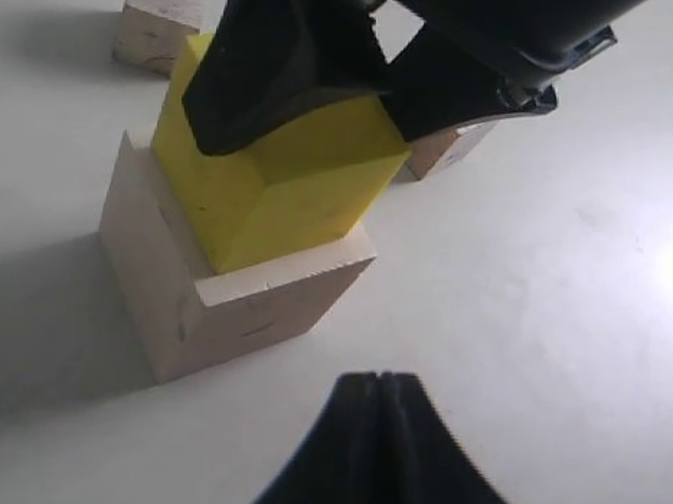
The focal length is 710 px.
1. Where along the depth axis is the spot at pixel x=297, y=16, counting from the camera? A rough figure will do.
That's 168 mm.
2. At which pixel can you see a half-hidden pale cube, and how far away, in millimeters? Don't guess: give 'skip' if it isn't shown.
x=447, y=149, 416 mm
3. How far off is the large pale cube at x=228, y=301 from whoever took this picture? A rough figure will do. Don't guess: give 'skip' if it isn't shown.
The large pale cube at x=228, y=301 sits about 256 mm away.
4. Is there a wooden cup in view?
no
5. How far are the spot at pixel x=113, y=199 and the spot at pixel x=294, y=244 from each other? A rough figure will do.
That's roughly 86 mm.
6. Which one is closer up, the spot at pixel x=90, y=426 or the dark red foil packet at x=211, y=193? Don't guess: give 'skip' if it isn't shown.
skip
